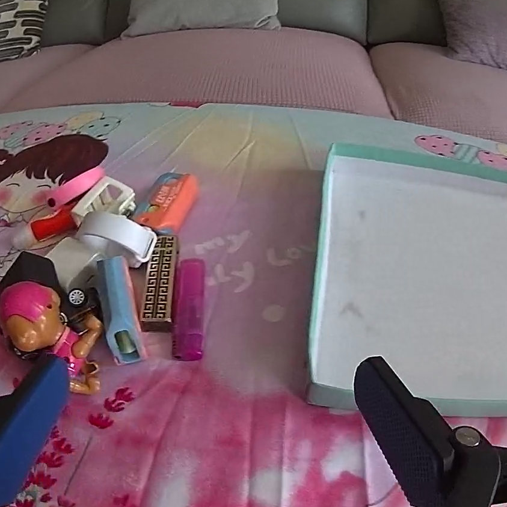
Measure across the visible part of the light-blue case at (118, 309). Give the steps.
Physical size ≈ 6.9 cm
Endpoints: (109, 258), (128, 364)
Size in pixels = sqrt((128 - 109)^2 + (364 - 258)^2) = 108 px
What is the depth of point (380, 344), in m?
0.212
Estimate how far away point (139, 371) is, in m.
0.220
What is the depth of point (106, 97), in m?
0.563
